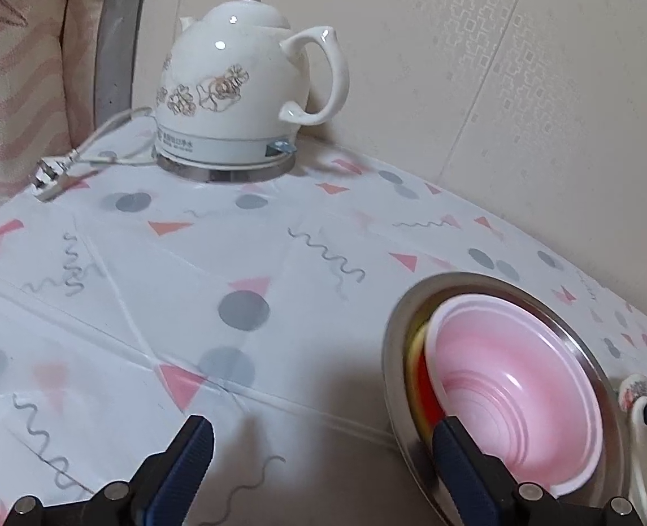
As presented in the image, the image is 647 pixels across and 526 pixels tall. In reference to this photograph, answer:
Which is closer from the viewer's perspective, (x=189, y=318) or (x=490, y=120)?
(x=189, y=318)

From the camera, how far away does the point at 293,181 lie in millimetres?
331

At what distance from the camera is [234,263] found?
0.738ft

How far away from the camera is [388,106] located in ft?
1.304

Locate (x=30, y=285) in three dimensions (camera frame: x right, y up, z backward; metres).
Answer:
(-0.191, -0.004, -0.168)

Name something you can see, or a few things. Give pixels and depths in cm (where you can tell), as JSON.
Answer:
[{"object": "pink bowl", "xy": [522, 383], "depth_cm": 17.5}, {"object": "patterned tablecloth", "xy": [127, 299], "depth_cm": 18.1}, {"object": "steel bowl", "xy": [590, 350]}, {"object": "white ceramic kettle", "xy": [234, 84], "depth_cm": 25.2}]

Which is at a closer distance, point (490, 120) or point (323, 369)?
point (323, 369)

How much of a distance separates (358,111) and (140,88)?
311 mm

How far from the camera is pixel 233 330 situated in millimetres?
184

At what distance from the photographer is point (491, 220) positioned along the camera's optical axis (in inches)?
16.24

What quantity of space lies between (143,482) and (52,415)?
0.103 meters

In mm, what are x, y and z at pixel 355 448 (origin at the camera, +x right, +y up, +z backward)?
(16, -88, -149)

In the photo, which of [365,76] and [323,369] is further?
[365,76]

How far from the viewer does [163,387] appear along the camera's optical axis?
0.147 metres

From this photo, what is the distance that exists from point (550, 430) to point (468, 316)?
87 millimetres

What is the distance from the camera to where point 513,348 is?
0.179 m

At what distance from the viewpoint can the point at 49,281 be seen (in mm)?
175

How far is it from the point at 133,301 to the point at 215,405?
8.3cm
